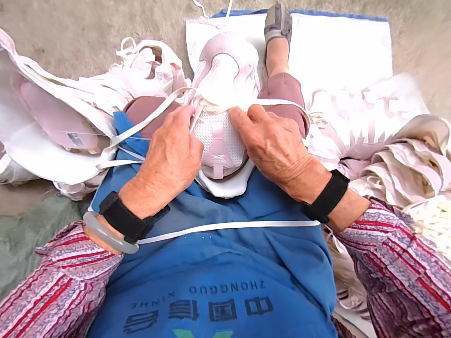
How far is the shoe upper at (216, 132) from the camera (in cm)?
31.5
